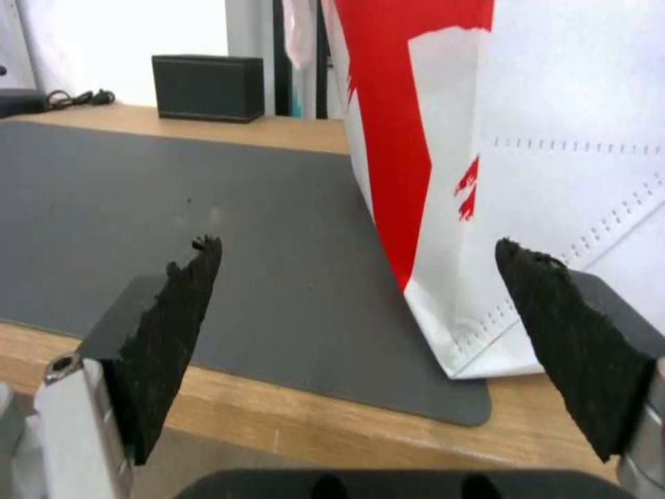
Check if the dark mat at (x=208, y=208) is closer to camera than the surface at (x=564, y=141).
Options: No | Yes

No

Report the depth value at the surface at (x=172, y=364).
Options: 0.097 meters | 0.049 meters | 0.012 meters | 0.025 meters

0.097 meters

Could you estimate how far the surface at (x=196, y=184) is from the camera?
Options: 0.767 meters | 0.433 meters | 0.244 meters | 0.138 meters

0.433 meters

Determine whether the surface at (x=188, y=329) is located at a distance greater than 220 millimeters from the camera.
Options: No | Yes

No

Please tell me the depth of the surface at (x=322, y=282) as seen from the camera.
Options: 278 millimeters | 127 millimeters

278 millimeters

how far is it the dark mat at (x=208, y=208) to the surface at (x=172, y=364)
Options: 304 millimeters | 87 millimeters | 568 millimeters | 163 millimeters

304 millimeters

